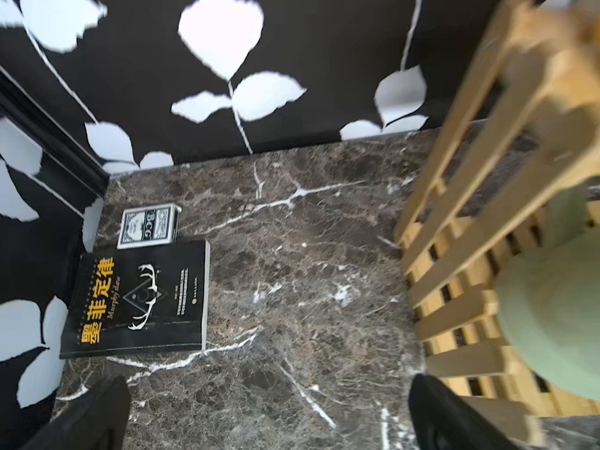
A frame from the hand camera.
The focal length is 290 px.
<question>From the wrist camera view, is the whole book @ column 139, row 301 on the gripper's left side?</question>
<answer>yes</answer>
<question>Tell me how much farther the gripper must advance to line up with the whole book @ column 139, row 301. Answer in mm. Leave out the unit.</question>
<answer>265</answer>
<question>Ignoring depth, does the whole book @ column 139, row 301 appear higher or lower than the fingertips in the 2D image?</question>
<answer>higher</answer>
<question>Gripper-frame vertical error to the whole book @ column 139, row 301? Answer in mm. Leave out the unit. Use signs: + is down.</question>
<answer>197</answer>
